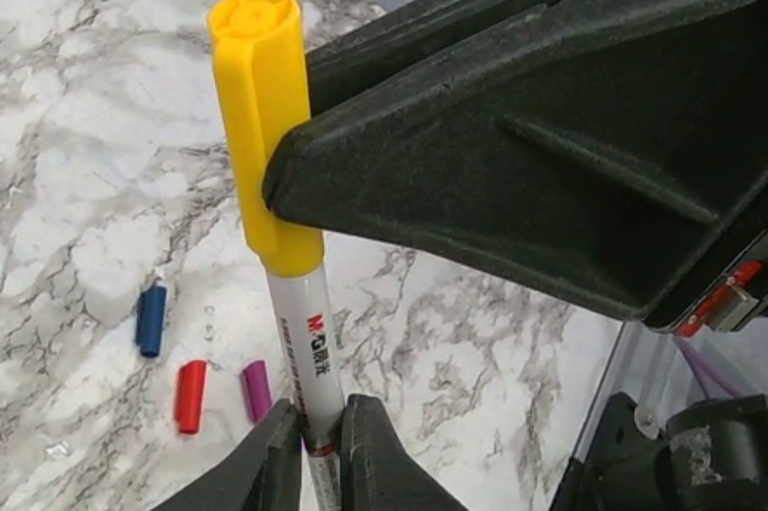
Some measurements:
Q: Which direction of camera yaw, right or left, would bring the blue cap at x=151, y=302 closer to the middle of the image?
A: left
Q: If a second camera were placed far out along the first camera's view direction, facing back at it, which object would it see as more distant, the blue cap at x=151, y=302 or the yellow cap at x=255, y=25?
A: the yellow cap
